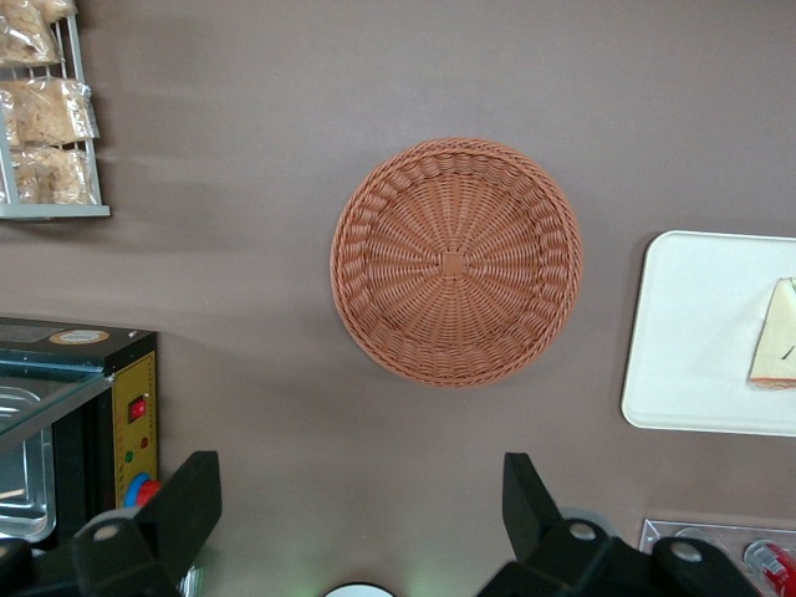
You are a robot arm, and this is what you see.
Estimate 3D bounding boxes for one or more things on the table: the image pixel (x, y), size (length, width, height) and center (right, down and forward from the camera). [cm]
brown wicker basket: [455, 261]; [28.4, 28.2, 5.6]; [6.7, -4.0, 59.0] cm

